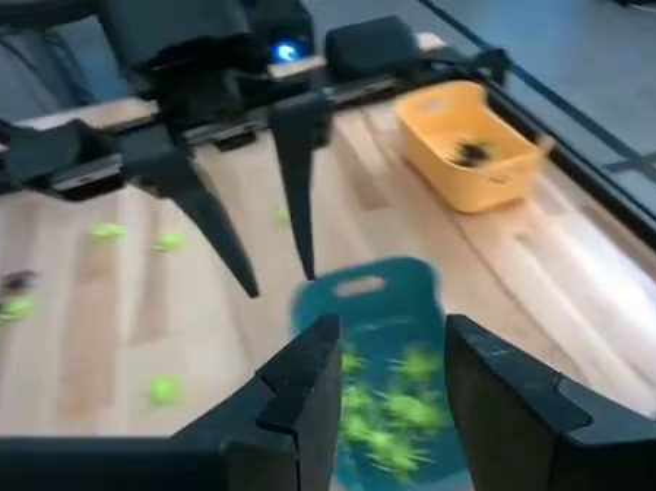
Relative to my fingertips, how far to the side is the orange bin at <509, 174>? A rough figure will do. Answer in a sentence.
The lateral offset of the orange bin at <509, 174> from the gripper fingertips is 0.12 metres to the right.

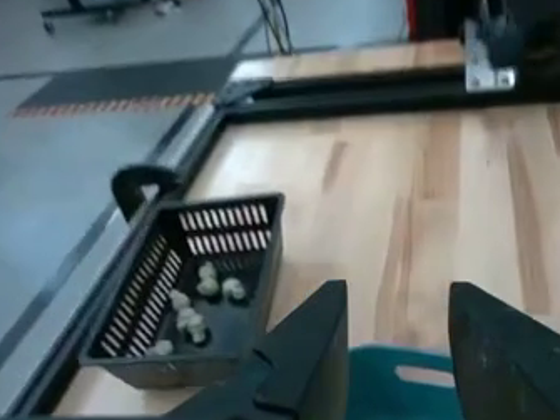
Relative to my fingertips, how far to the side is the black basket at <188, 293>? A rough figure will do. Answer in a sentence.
The lateral offset of the black basket at <188, 293> from the gripper fingertips is 0.14 metres to the left.

